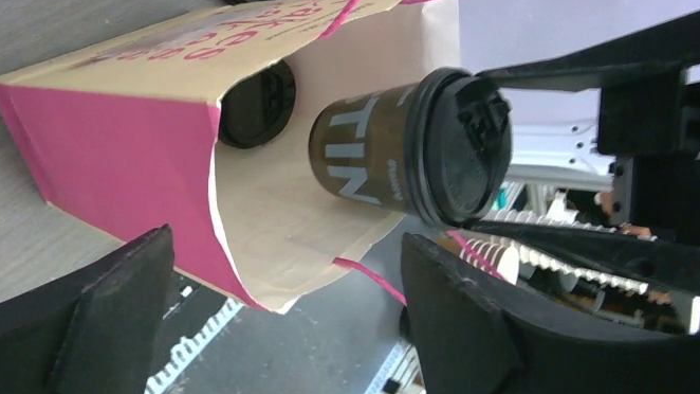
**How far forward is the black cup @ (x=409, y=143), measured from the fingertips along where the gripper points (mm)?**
72

